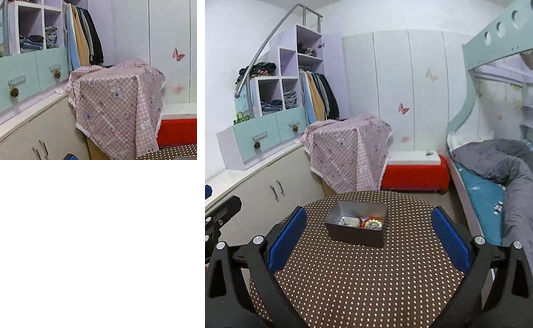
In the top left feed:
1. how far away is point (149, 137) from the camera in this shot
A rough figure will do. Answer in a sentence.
The camera sees point (149, 137) at a depth of 103 cm.
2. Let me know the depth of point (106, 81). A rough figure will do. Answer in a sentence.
The camera is separated from point (106, 81) by 115 cm.
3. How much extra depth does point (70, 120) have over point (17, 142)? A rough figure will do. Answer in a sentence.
Along the optical axis, point (70, 120) is offset behind point (17, 142) by 44 cm.
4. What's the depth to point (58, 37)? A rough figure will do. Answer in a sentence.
From the lens, point (58, 37) is about 134 cm away.
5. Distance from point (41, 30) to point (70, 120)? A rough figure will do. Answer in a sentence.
Measured point to point, point (70, 120) and point (41, 30) are 60 cm apart.
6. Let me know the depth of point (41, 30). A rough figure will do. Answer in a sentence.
As far as I can tell, point (41, 30) is 112 cm from the camera.
